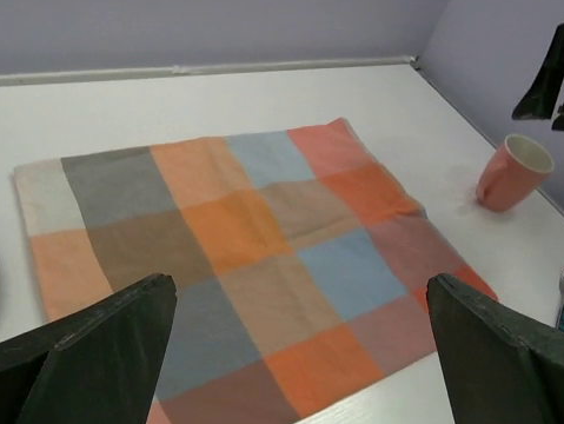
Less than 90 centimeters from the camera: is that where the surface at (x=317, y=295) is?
Yep.
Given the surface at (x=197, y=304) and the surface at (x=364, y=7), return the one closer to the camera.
The surface at (x=197, y=304).
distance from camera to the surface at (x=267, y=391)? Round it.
About 42 centimeters.
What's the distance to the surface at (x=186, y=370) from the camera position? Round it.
About 42 centimeters.
